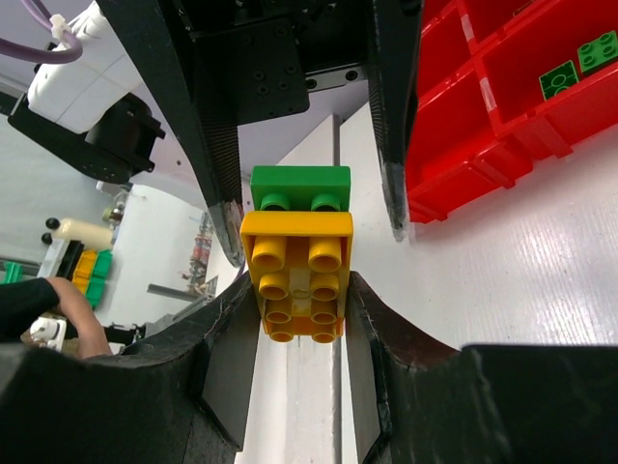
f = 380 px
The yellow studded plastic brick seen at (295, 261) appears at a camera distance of 0.118 metres.
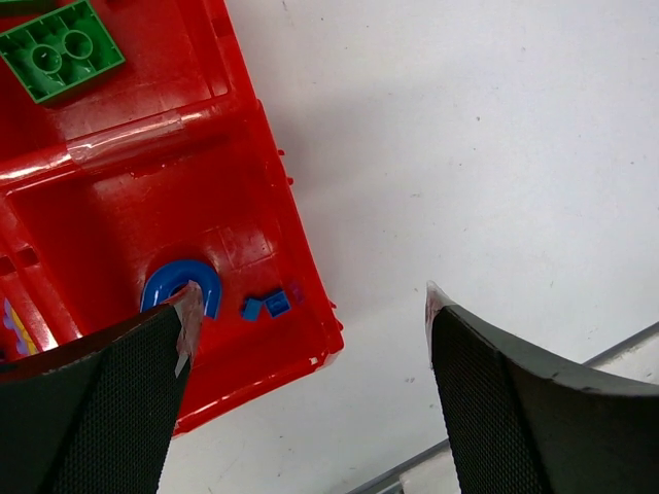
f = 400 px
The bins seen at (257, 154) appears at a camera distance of 0.189 metres.
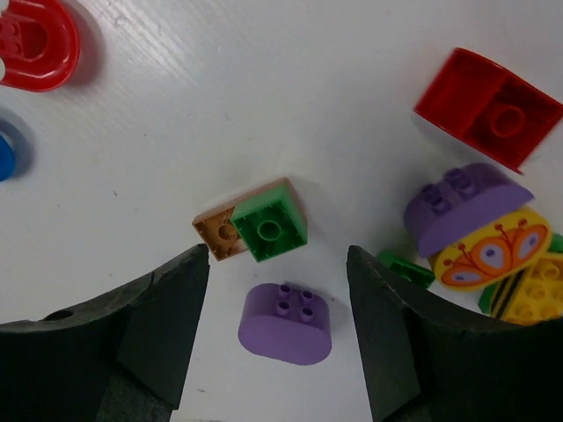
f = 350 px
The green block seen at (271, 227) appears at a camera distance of 0.194 metres.
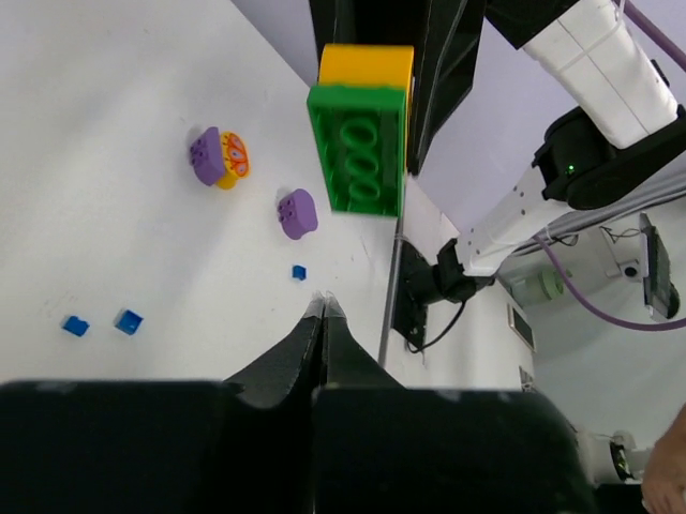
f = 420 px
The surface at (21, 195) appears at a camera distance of 0.339 metres.
